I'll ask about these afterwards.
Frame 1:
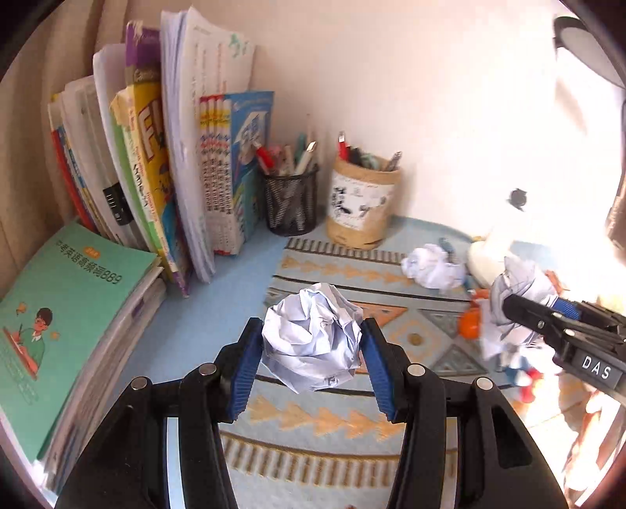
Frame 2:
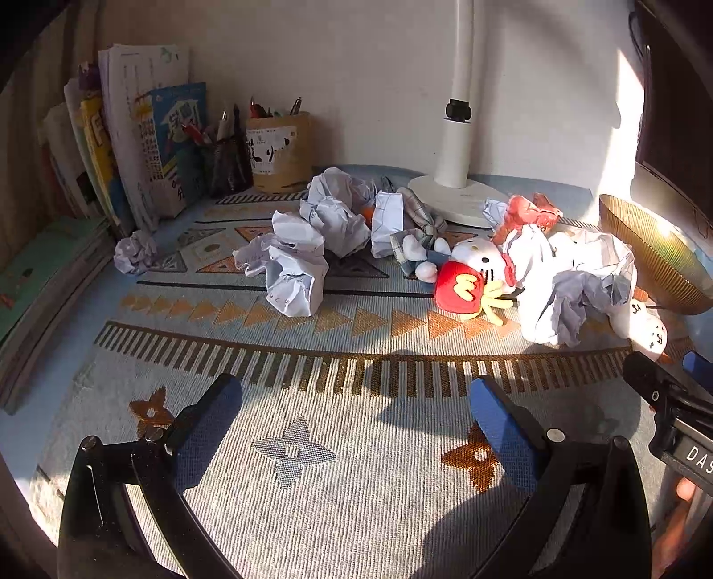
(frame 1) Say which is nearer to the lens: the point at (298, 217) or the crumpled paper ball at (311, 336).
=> Of the point at (298, 217) and the crumpled paper ball at (311, 336), the camera is closer to the crumpled paper ball at (311, 336).
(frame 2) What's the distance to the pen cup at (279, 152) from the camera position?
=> The scene depth at the pen cup at (279, 152) is 33.2 cm.
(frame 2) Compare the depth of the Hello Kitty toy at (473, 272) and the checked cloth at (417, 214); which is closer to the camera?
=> In the comparison between the Hello Kitty toy at (473, 272) and the checked cloth at (417, 214), the closer to the camera is the Hello Kitty toy.
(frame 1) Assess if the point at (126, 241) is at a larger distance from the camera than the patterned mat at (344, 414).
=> yes
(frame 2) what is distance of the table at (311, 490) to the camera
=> The image puts the table at (311, 490) at a depth of 10.9 cm.
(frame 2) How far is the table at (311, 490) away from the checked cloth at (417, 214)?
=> The actual distance between the table at (311, 490) and the checked cloth at (417, 214) is close to 22.2 cm.
